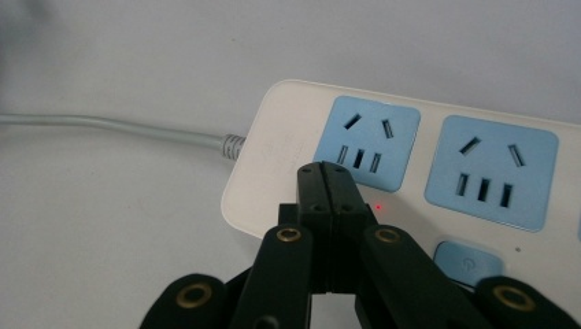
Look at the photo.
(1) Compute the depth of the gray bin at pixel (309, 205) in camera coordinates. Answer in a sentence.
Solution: This photo doesn't show any gray bin.
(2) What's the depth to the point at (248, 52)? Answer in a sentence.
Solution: Relative to the camera, the point at (248, 52) sits at a depth of 184 millimeters.
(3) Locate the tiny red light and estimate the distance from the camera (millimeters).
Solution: (378, 206), 104 millimeters
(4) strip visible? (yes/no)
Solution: yes
